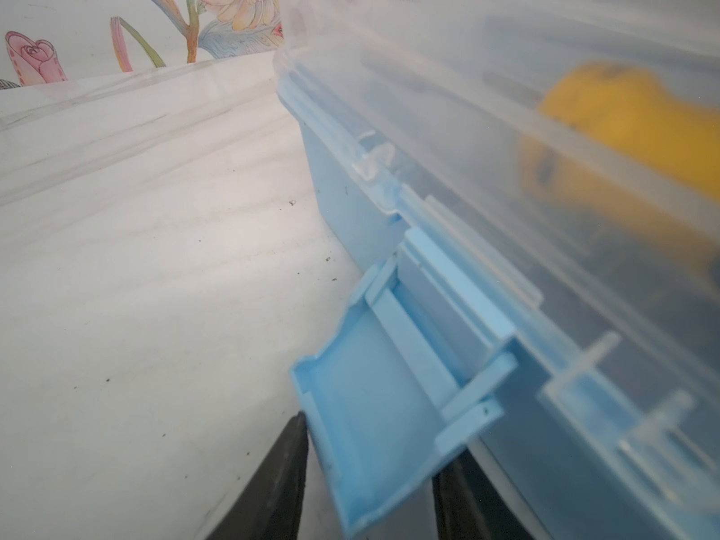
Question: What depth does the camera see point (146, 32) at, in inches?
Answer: It's 14.3 in away.

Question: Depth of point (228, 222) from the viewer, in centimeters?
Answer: I'd say 18.8 cm.

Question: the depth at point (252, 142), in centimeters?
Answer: 24.2 cm or so.

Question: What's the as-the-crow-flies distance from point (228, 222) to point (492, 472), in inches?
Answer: My estimate is 7.0 in.

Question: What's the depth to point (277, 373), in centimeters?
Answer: That's 13.0 cm.

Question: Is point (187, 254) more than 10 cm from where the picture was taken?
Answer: yes

